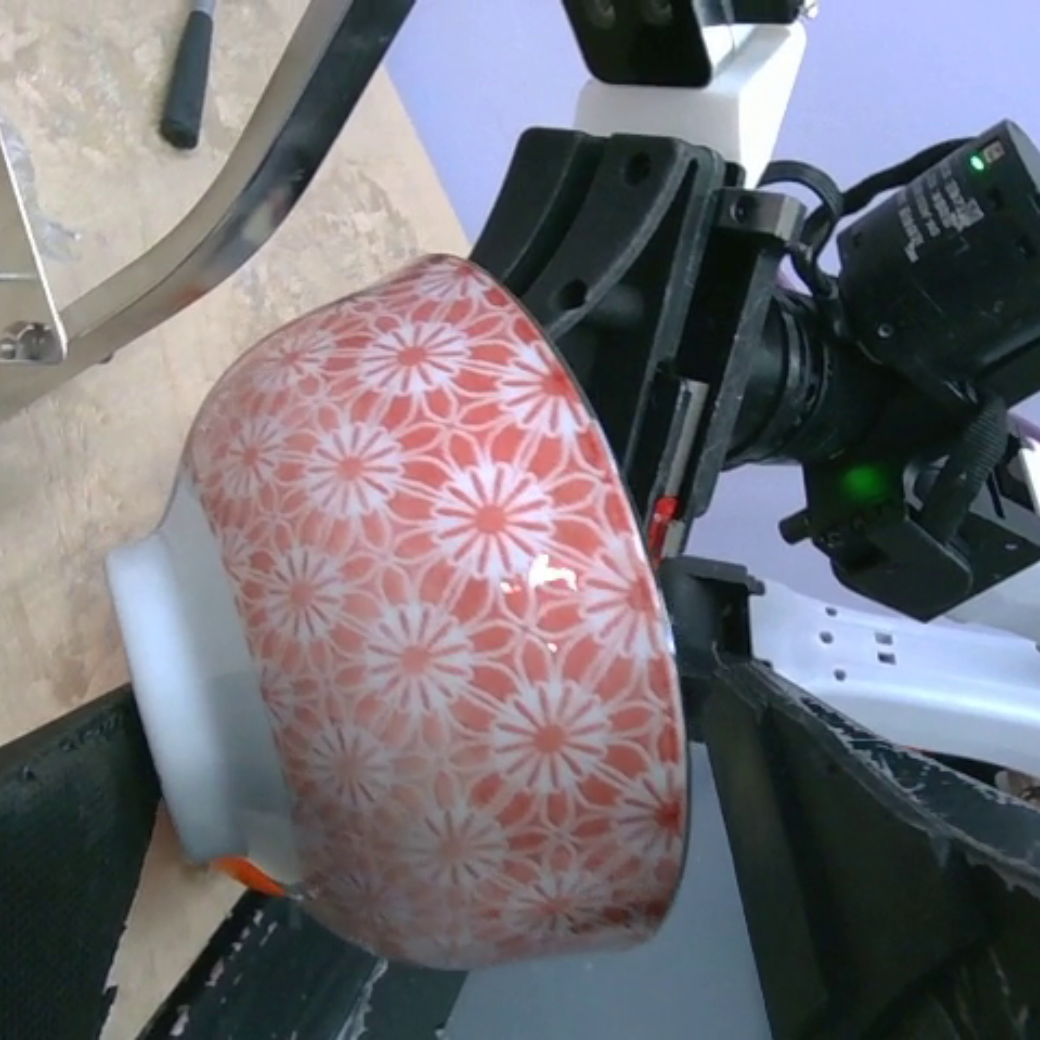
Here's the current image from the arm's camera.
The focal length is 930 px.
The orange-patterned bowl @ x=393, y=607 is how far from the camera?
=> 10.2 centimetres
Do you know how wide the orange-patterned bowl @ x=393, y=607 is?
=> 6.3 centimetres
